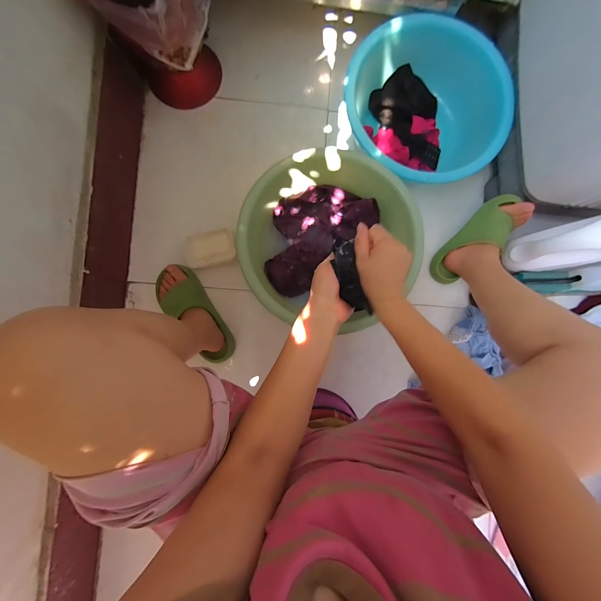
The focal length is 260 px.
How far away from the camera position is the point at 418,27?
0.58 m

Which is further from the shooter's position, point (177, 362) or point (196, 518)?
point (177, 362)

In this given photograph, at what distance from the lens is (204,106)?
2.187 feet

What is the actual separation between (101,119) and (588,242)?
3.281 ft

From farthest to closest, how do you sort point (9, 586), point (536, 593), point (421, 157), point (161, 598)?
point (421, 157) > point (9, 586) > point (536, 593) > point (161, 598)

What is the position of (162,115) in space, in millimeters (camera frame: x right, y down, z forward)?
(-349, -468, 660)

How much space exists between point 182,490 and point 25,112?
2.109ft

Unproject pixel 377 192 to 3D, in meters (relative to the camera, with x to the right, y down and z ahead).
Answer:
(0.177, -0.250, 0.600)

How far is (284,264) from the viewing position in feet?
2.00

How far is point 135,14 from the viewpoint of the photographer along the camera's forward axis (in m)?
0.45

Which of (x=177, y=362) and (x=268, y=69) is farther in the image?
(x=268, y=69)

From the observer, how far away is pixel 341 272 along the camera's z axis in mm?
370

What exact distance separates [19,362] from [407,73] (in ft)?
2.90

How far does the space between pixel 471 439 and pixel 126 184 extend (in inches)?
32.13

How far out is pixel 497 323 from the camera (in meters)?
0.48

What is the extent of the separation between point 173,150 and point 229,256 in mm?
308

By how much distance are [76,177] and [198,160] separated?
26.8 centimetres

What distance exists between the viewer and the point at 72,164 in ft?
1.68

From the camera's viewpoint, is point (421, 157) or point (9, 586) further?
point (421, 157)

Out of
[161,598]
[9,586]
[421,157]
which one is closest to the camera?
[161,598]

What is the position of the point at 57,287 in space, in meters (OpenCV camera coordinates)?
(-0.447, -0.023, 0.478)

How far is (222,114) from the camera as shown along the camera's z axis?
682mm

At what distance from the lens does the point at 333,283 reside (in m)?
0.37
